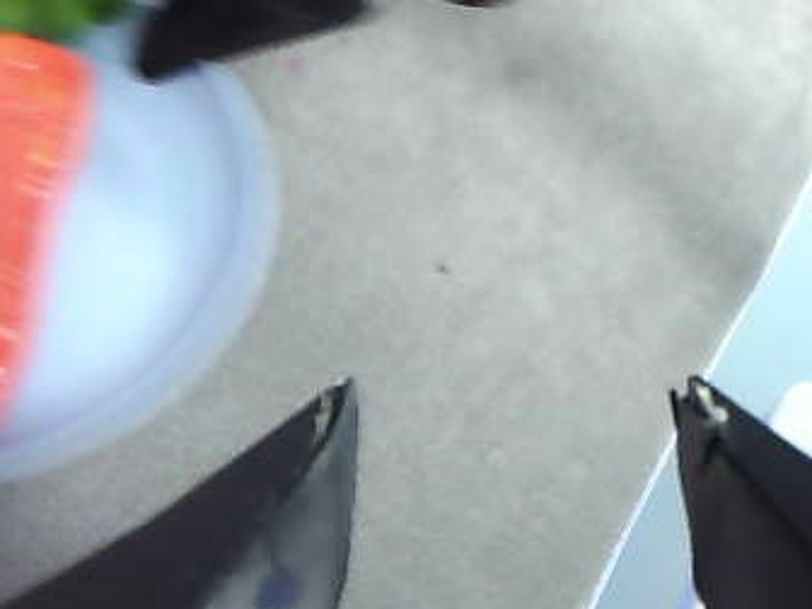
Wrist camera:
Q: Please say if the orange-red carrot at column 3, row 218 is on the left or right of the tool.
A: left
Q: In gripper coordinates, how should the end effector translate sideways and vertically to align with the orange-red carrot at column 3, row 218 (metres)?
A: left: 0.185 m and down: 0.074 m
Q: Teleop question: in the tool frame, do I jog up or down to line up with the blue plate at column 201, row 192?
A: down
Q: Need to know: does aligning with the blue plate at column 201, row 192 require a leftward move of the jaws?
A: yes
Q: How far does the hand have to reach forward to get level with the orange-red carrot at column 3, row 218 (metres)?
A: approximately 0.252 m
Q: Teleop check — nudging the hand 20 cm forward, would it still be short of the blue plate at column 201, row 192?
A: yes
